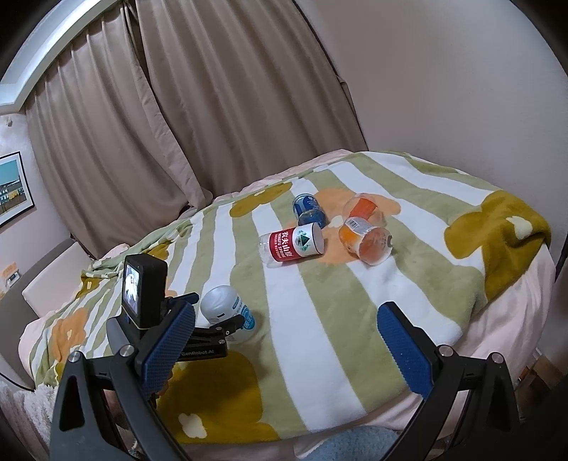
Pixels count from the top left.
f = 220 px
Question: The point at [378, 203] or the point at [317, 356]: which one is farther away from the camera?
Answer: The point at [378, 203].

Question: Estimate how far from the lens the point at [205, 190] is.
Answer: 102.4 cm.

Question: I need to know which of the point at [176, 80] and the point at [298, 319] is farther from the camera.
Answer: The point at [176, 80].

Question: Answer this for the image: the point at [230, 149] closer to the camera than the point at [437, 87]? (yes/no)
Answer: No.

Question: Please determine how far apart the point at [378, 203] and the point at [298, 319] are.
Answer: 31.3 cm.

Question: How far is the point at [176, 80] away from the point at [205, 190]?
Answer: 70.2 cm.

